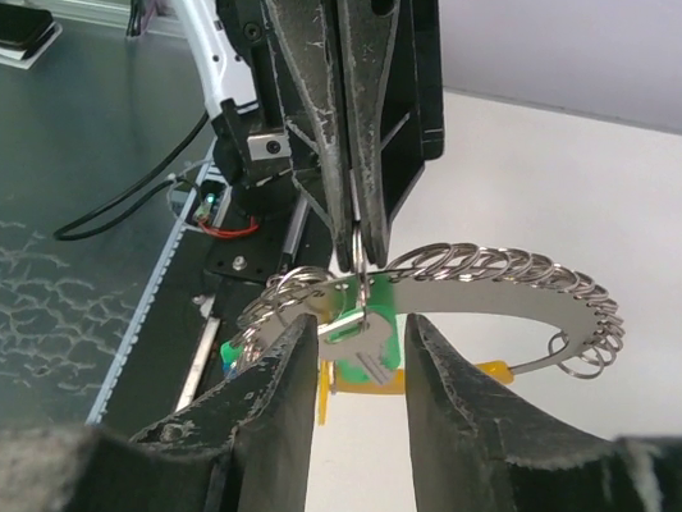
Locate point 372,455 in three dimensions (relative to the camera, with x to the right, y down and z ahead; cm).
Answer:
(2.8, 17.2, 47.2)

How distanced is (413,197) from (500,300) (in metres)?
0.470

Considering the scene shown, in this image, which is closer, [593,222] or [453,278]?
[453,278]

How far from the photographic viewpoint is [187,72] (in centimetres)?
72.6

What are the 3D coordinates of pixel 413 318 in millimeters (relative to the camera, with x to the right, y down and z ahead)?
(19, 16, 141)

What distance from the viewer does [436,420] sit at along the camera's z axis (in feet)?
0.279

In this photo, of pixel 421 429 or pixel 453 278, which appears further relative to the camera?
pixel 453 278

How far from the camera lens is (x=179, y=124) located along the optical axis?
675mm

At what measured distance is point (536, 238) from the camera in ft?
1.989

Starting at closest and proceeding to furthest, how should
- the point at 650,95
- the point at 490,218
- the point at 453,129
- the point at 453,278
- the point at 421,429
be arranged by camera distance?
the point at 421,429 < the point at 453,278 < the point at 490,218 < the point at 453,129 < the point at 650,95

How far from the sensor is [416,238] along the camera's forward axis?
23.61 inches

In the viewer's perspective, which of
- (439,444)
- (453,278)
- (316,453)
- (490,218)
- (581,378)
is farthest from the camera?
(490,218)

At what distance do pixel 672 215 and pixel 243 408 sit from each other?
688 mm

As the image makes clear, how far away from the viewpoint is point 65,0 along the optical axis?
2.615 ft

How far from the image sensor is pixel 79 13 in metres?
0.785

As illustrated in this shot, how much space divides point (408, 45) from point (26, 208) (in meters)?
0.536

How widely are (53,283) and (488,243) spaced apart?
1.471 feet

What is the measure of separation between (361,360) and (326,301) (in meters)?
0.024

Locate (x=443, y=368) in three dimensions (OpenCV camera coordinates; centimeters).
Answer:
(1.9, 2.1, 10.2)

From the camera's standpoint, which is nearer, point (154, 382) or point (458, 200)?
point (154, 382)

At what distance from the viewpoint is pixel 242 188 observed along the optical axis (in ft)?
1.801

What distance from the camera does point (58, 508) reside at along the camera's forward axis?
0.032 meters

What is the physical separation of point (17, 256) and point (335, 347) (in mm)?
512
